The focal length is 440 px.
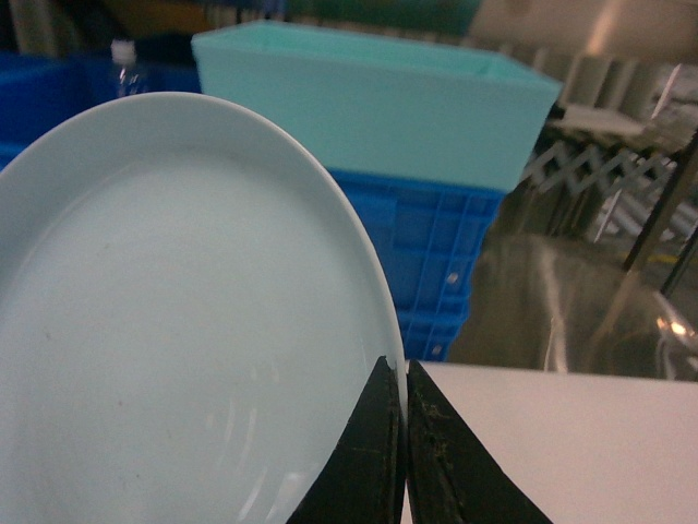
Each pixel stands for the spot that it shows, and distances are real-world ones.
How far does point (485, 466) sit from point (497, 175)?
38.9cm

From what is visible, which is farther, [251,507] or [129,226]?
[129,226]

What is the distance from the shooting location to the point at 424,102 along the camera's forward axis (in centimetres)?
38.1

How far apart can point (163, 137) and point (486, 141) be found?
12.90 inches

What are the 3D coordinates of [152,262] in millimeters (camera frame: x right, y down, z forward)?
(-65, -3, 139)

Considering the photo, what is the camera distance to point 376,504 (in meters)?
0.061

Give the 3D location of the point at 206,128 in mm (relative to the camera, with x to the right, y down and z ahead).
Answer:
(-44, -42, 129)

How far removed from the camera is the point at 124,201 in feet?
0.476

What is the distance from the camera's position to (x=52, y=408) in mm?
136

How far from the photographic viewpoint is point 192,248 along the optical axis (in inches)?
5.34

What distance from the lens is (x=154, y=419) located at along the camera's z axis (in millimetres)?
127

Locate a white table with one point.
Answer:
(567, 436)

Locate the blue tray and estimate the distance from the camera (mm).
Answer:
(425, 246), 469 mm

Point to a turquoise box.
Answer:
(371, 98)

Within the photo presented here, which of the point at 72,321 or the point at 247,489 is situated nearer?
the point at 247,489

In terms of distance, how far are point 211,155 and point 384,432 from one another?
0.330 feet

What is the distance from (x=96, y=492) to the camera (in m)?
0.126

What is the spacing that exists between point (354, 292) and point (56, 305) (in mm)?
105

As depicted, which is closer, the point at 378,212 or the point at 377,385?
the point at 377,385

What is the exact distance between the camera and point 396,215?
449mm
